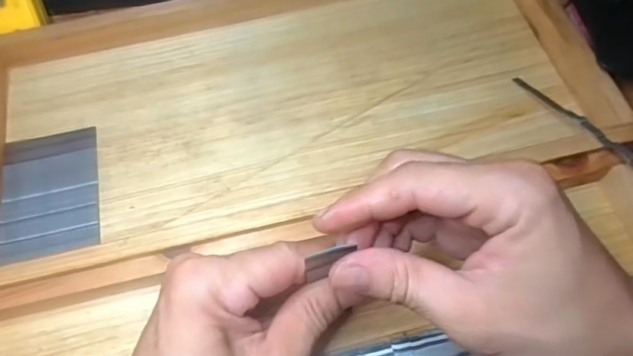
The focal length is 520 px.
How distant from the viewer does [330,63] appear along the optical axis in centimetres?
39.8

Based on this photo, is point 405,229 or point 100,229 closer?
point 405,229

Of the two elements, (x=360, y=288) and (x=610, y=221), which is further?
(x=610, y=221)

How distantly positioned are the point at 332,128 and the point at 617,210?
18.8 cm

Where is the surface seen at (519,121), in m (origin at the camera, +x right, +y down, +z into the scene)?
(0.142, -0.040, 0.372)

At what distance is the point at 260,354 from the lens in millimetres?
227

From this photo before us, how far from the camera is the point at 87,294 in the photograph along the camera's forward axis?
30.5 centimetres

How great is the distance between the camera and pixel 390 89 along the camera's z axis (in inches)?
15.19

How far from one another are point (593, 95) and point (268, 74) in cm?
22.8

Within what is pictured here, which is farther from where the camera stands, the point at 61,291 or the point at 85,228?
the point at 85,228

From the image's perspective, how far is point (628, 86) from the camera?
393mm

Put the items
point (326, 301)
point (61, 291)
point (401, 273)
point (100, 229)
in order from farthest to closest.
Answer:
point (100, 229)
point (61, 291)
point (326, 301)
point (401, 273)

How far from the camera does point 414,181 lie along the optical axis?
213mm

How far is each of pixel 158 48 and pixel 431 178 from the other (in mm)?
281

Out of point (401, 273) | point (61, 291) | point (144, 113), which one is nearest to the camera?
point (401, 273)

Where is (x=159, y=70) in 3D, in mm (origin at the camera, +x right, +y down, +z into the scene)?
(-125, -85, 396)

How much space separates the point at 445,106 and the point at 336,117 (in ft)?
0.259

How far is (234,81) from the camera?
391mm

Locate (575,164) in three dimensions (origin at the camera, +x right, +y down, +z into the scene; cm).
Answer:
(16.1, -0.9, 33.3)

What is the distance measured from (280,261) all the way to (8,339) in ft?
0.650

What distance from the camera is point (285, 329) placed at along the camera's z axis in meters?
0.239

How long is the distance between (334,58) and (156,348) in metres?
0.259

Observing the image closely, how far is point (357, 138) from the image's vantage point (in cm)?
36.7
